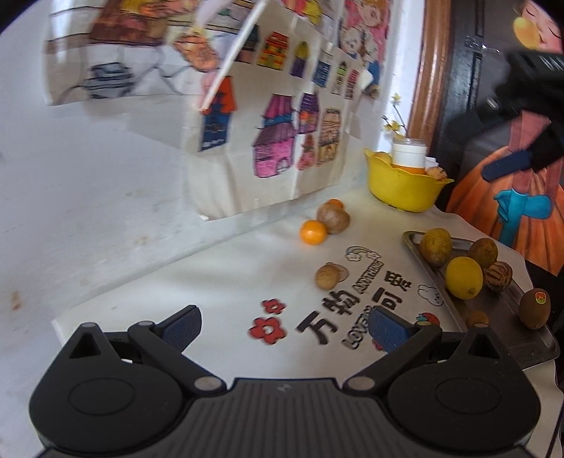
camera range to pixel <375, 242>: 40 cm
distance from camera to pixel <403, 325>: 10 cm
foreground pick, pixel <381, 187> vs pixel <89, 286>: pixel <89, 286>
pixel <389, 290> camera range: 30 cm
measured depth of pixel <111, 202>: 19 cm
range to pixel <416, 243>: 41 cm
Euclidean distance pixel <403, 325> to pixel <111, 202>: 23 cm
